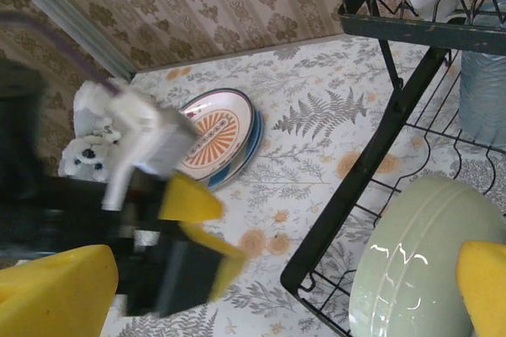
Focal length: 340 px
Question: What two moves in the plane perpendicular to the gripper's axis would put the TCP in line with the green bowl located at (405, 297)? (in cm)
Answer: 8 cm to the right, then 12 cm down

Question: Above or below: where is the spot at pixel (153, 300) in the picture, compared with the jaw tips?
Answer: below

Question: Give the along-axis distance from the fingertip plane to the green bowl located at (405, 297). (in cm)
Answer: 9 cm

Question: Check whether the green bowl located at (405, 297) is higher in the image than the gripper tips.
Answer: no

